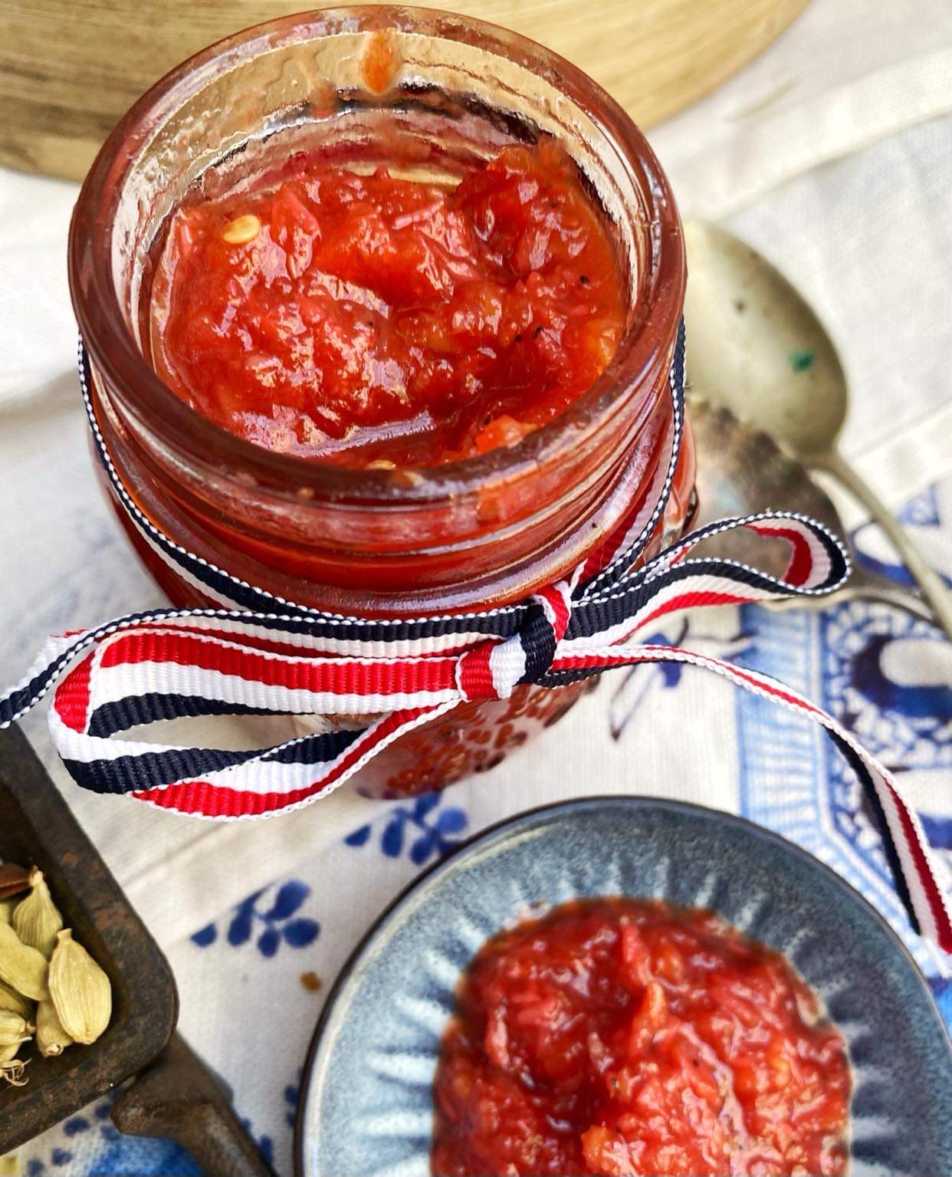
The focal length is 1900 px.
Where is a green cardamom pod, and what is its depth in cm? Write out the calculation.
Position in the image: (79, 990)
Endpoints: (63, 930), (93, 1040)
Size in the image = sqrt((93 - 63)^2 + (1040 - 930)^2) = 114 px
Actual size ≈ 1.6 cm
Depth = focal length * actual size / size in the image = 1900 * 1.6 / 114 = 26.7 cm
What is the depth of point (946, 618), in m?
0.302
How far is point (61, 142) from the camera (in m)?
0.307
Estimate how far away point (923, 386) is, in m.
0.323
